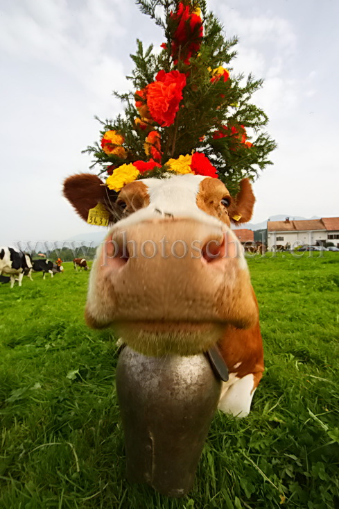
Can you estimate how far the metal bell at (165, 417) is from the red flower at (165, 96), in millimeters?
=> 820mm
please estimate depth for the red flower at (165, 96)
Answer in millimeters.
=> 839mm
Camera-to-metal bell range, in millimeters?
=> 673mm
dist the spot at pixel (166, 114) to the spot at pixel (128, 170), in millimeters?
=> 197mm
